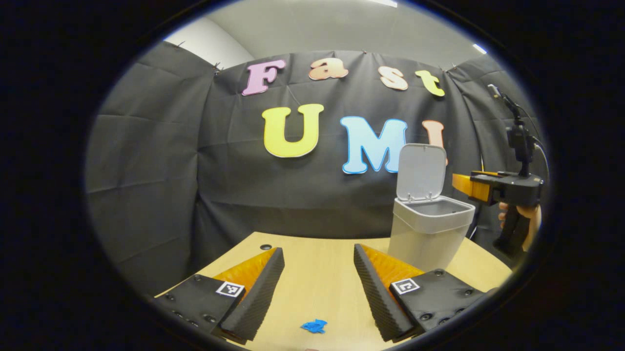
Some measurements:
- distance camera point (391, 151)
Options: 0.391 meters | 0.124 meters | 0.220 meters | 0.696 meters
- 0.696 meters
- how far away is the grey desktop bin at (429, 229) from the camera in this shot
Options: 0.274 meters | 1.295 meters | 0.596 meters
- 0.274 meters
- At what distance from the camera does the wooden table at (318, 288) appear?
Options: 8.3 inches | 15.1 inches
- 15.1 inches
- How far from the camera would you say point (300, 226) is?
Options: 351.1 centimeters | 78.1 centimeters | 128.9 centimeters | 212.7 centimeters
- 78.1 centimeters
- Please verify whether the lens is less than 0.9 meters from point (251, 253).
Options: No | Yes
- Yes
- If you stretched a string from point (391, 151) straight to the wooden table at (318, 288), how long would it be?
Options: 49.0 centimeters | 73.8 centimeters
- 73.8 centimeters
